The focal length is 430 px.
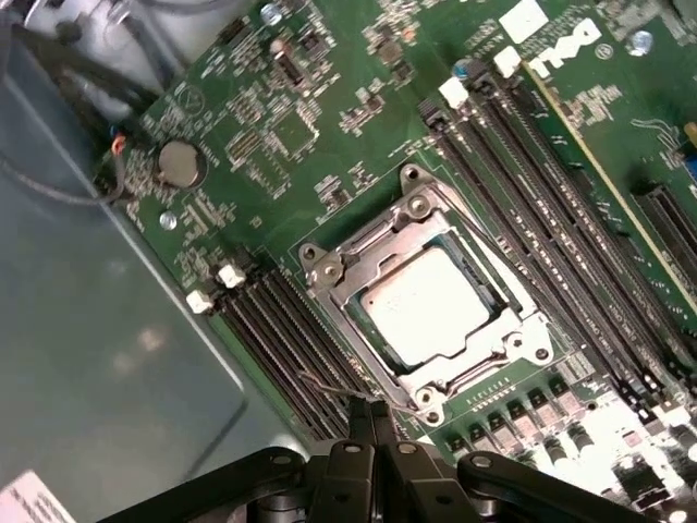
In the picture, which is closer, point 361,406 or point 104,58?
point 361,406

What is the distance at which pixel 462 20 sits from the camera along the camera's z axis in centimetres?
16.7

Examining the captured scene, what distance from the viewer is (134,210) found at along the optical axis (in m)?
0.208

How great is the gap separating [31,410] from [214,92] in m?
0.141

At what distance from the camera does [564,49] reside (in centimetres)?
16.3

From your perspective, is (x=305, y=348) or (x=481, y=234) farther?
(x=305, y=348)

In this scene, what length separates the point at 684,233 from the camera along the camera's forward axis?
16.1 centimetres

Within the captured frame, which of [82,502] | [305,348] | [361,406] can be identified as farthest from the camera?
[305,348]

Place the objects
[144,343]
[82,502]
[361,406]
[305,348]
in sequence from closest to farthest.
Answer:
[82,502]
[361,406]
[144,343]
[305,348]

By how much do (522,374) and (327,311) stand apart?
0.091 m

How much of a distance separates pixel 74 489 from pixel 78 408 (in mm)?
25

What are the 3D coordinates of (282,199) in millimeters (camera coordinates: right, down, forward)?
(-29, -31, 194)

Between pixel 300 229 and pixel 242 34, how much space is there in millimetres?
86

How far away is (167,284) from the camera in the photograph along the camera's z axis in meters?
0.206

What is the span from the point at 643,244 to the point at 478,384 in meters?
0.088

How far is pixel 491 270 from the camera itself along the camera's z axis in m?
0.180

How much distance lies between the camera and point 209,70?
0.618 feet

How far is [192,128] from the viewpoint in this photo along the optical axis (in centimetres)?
19.5

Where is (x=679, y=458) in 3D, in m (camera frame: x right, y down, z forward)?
(0.144, 0.082, 0.185)

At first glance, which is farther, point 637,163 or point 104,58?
point 104,58

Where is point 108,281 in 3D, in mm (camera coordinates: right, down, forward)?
(-99, 5, 179)

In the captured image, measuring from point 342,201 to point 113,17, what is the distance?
0.141 m

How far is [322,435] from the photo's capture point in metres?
0.208
